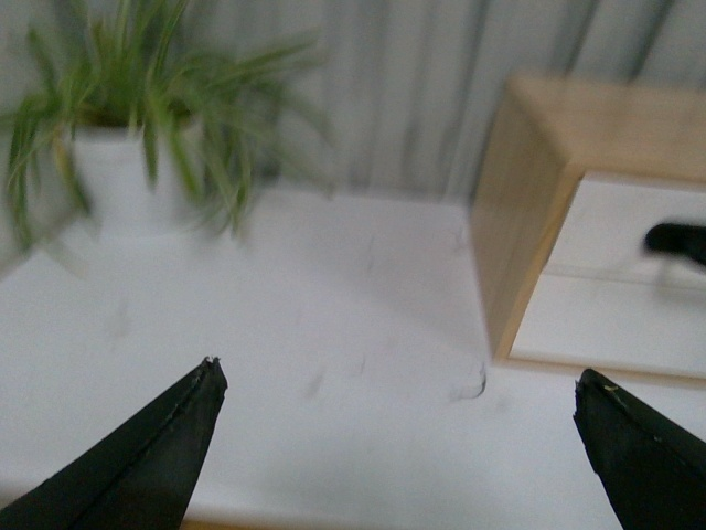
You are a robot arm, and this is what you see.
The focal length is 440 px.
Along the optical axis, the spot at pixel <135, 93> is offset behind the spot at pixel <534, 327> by 11.3 cm.
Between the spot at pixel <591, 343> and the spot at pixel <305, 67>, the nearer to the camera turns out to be the spot at pixel <591, 343>.
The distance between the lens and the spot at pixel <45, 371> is 39.4 cm.
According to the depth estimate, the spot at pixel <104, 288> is 48.5 cm from the camera.
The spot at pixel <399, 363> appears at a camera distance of 42.4 cm.
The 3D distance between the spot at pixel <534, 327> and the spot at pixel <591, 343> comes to 5.6 cm.
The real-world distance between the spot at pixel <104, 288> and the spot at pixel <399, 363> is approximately 33.4 cm.
